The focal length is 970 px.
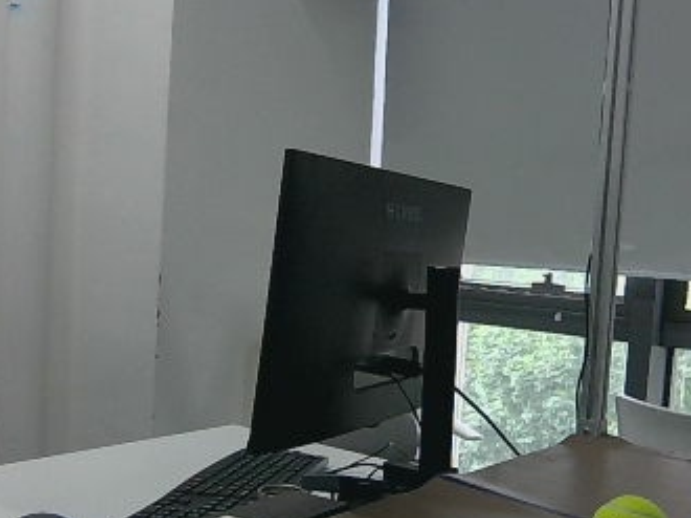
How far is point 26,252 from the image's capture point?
251.6cm

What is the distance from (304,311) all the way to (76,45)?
67.66 inches

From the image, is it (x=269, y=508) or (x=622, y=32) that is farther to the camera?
(x=622, y=32)

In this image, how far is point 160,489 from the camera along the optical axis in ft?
4.302

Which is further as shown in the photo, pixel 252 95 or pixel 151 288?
pixel 252 95

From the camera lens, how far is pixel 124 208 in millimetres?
2417

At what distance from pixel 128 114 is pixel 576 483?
1.671 meters

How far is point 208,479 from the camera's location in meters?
1.337

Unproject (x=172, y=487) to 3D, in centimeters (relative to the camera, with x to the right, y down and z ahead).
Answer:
(-23.6, 31.3, 132.5)

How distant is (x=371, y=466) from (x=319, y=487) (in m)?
0.245

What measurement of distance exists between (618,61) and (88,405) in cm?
165.7

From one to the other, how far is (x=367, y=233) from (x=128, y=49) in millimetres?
1472

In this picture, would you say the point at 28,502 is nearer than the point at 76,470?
Yes

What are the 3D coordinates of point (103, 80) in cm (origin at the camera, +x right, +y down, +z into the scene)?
(-59.6, -43.8, 246.5)

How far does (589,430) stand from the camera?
1.343 m

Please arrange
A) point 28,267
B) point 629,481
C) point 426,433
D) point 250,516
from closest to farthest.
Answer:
point 250,516, point 629,481, point 426,433, point 28,267

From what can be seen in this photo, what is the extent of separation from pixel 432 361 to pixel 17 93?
1677 mm

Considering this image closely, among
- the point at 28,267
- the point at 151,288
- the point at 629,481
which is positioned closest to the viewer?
the point at 629,481

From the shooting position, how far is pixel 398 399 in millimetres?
1256

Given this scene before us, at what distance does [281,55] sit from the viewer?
2.674 metres

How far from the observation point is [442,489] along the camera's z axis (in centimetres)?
100.7

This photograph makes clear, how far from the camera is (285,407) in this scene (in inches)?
40.26

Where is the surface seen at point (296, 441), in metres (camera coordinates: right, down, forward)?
(-0.053, 0.198, 1.049)
